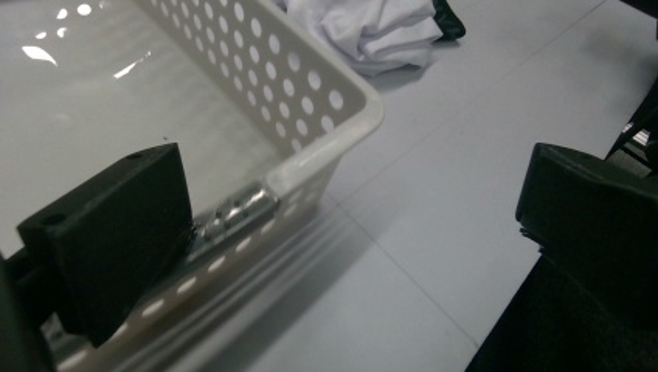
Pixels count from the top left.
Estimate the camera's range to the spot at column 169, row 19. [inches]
~9.4 inches

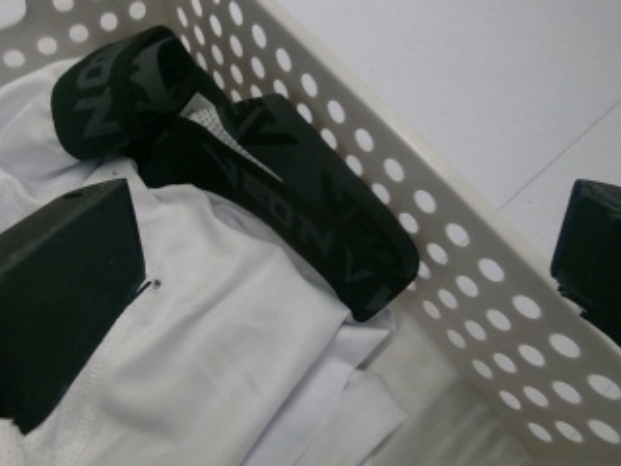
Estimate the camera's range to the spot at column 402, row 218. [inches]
~6.0 inches

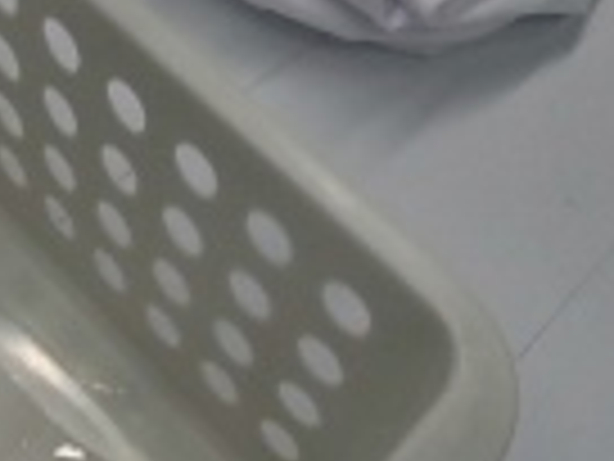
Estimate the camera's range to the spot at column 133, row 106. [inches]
~5.7 inches

